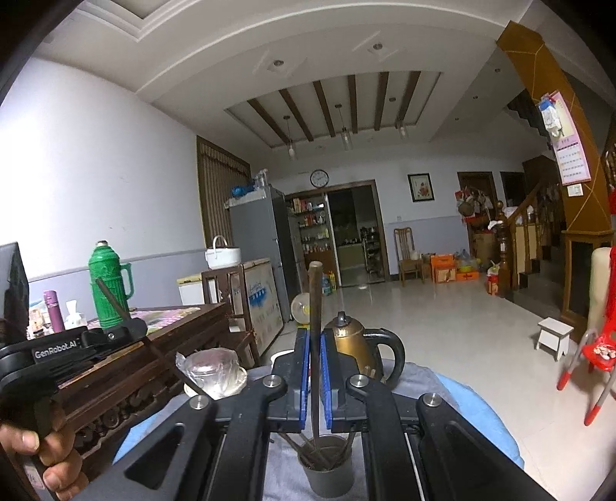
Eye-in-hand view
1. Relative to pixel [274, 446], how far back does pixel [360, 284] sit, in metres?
4.38m
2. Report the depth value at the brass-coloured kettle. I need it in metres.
0.49m
